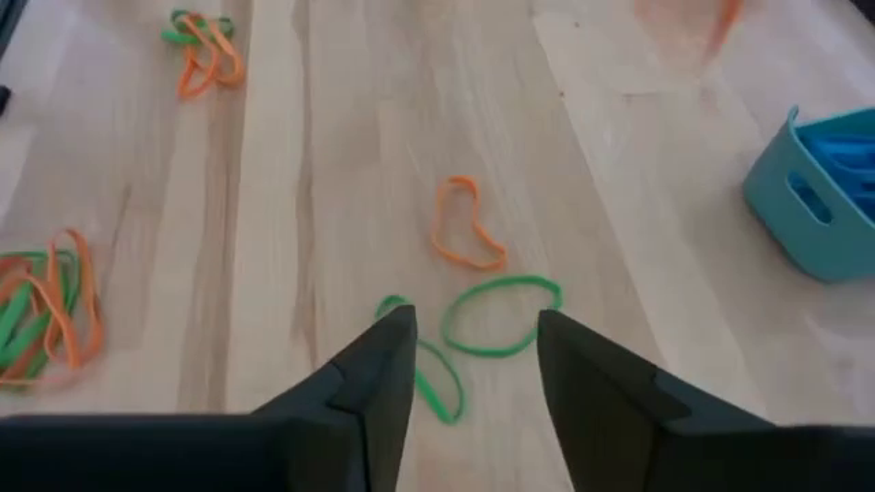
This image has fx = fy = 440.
Tell me the sideways distance I'd have to cover to line up with the corner teal basket @ x=822, y=227.
=> right 19.9 cm
From the camera, how far is the corner teal basket @ x=822, y=227?
=> 24.1 cm
